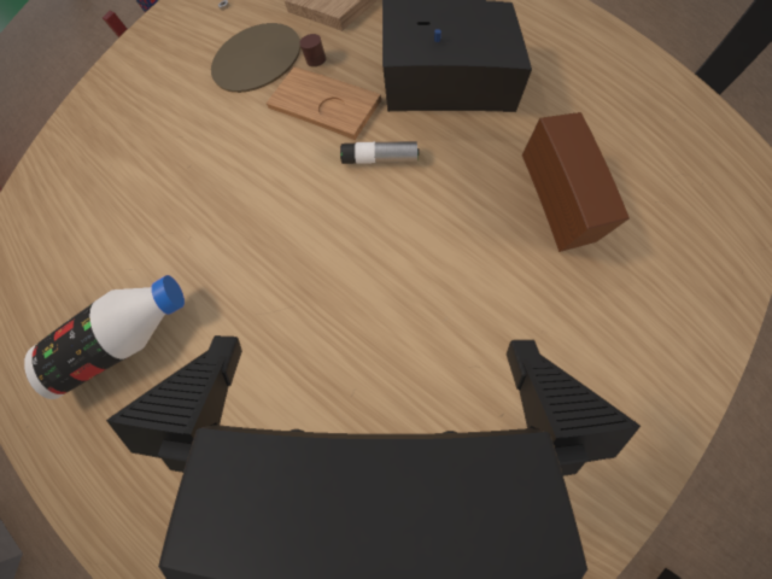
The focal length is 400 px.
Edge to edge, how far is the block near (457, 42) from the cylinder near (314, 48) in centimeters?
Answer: 6
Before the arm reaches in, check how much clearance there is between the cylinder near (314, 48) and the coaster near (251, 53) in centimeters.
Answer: 1
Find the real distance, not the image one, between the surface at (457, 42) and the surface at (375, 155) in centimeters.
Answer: 12
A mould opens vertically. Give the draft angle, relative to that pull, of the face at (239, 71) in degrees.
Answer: 90
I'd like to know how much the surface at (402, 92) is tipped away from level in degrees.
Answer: 90
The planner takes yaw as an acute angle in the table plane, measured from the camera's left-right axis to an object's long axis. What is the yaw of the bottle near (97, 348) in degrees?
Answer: 26
